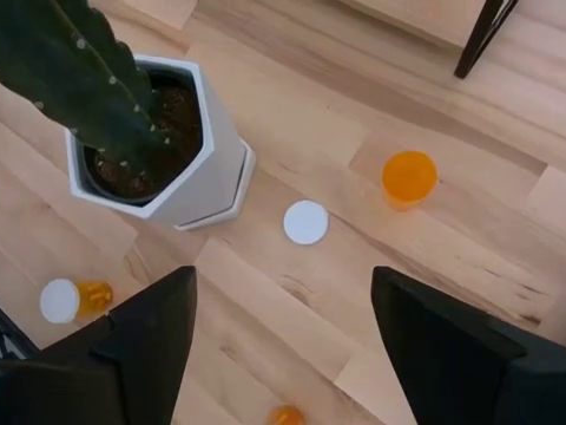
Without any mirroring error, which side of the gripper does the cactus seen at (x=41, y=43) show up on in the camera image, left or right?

left

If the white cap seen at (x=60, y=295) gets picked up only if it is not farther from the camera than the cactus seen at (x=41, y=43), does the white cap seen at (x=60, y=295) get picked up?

no

